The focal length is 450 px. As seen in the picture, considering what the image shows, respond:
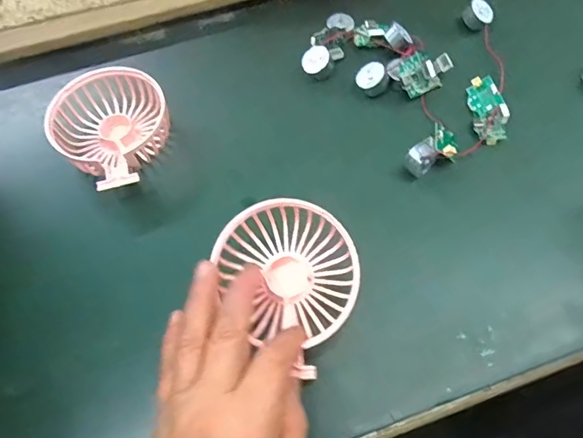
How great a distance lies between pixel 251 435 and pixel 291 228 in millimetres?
138

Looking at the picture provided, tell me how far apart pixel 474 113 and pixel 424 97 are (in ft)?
0.139

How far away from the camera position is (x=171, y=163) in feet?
1.210

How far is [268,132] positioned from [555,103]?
0.767ft

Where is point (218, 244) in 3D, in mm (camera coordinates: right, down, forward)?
(-45, 16, 282)

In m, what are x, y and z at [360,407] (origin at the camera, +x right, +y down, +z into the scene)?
(0.042, 0.114, 0.273)

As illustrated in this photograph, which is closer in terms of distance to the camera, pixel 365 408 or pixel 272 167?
pixel 365 408

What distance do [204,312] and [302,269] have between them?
3.16 inches

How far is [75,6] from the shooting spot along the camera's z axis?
1.352 feet

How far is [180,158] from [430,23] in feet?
0.836

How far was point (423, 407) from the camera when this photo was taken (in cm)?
27.1

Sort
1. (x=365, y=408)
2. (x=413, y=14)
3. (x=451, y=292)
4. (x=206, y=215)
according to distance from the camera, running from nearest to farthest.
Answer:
1. (x=365, y=408)
2. (x=451, y=292)
3. (x=206, y=215)
4. (x=413, y=14)

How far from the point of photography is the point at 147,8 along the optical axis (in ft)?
1.369

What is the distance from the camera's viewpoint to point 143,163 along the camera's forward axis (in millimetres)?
361

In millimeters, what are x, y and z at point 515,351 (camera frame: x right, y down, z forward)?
(141, 83, 283)

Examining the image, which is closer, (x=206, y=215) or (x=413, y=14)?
(x=206, y=215)

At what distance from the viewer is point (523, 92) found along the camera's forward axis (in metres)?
0.367

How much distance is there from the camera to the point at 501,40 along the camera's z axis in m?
0.398

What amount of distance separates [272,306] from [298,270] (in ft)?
0.097

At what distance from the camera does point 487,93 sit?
0.361 metres

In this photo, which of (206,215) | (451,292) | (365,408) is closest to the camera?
(365,408)

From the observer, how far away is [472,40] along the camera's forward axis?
1.309 ft

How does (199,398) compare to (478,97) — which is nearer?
(199,398)
